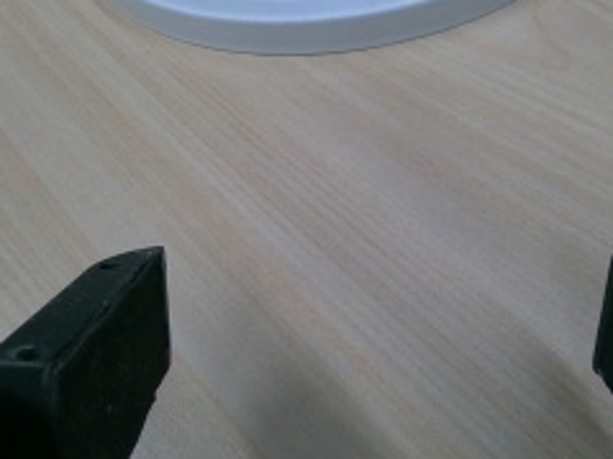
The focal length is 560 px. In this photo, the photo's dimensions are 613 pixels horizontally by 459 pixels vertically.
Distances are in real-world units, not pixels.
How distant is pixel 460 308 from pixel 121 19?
0.489 feet

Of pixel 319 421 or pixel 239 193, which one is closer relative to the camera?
pixel 319 421

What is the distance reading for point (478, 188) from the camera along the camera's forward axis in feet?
0.45

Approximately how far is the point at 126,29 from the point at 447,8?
0.10 meters

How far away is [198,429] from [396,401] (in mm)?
42

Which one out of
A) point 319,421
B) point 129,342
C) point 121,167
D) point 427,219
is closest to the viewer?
point 129,342

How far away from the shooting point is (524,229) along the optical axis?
128mm

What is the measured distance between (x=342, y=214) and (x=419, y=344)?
0.04 meters

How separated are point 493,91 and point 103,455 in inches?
5.09

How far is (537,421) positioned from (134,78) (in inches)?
5.79

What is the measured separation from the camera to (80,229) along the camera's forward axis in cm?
14.9

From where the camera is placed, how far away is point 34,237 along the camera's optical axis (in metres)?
0.15

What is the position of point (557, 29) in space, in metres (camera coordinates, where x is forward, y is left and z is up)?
(0.159, -0.073, 0.058)

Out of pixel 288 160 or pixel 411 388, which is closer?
pixel 411 388

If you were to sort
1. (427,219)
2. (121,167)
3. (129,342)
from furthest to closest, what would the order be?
(121,167) > (427,219) > (129,342)

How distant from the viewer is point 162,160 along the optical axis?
157mm

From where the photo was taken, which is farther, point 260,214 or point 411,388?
point 260,214

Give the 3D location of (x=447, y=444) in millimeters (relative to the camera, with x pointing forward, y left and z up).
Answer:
(107, -28, -42)

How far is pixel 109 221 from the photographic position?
5.85 inches

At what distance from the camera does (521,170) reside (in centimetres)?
13.7

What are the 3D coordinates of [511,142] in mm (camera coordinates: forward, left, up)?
(141, -53, 22)

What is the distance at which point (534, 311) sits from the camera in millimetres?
118

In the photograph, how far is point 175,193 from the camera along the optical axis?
5.90 inches
